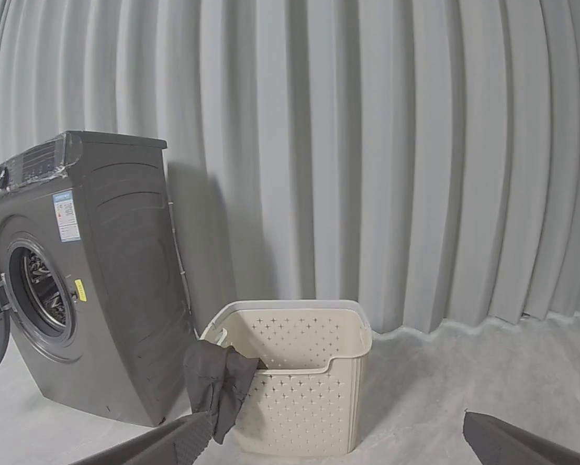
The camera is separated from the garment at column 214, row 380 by 47.6 centimeters.
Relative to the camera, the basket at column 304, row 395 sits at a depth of 51.0 centimeters.
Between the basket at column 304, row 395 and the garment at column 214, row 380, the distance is 19.3 centimeters.
